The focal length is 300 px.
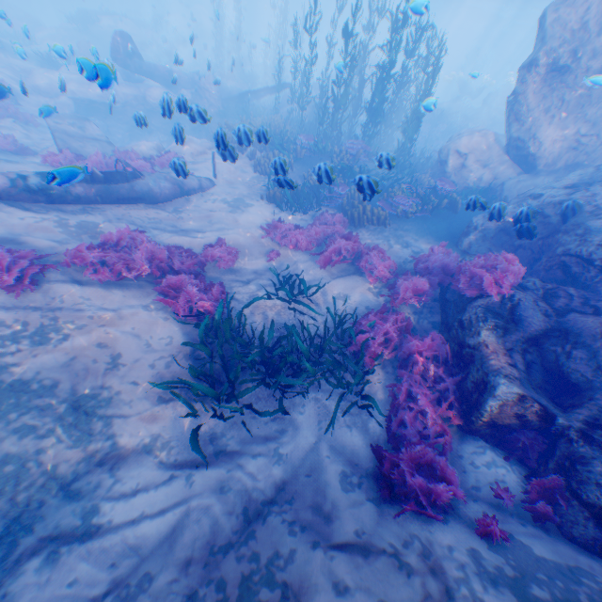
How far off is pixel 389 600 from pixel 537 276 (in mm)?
7641

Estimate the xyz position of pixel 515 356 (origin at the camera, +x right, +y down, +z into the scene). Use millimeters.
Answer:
(3983, 1020, 5578)

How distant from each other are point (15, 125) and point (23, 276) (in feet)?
46.3

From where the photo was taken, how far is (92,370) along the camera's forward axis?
525cm

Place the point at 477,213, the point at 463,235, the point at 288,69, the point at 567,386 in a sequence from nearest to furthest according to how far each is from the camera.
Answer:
the point at 567,386 < the point at 463,235 < the point at 477,213 < the point at 288,69

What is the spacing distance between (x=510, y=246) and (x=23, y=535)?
11838mm

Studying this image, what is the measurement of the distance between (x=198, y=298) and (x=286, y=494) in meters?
4.30

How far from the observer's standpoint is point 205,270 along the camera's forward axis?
8242 mm

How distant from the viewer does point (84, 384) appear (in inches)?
198

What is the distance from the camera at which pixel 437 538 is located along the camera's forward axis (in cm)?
376

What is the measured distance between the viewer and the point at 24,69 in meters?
18.9

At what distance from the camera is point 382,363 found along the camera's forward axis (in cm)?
668

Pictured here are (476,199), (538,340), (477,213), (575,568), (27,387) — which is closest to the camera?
(575,568)

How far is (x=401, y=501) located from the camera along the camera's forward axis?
4.47m

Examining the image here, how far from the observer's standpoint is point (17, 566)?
333 centimetres

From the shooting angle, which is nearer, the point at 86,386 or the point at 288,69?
the point at 86,386

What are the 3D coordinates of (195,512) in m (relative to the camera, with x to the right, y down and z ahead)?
(-1.46, 2.91, 4.15)

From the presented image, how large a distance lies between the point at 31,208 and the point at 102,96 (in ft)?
54.8

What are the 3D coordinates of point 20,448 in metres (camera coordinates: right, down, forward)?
(-3.86, 2.03, 4.14)

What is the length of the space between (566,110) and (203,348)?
15996mm

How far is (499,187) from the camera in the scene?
40.1 feet

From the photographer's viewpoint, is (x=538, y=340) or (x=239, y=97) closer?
(x=538, y=340)

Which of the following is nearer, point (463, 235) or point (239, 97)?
point (463, 235)
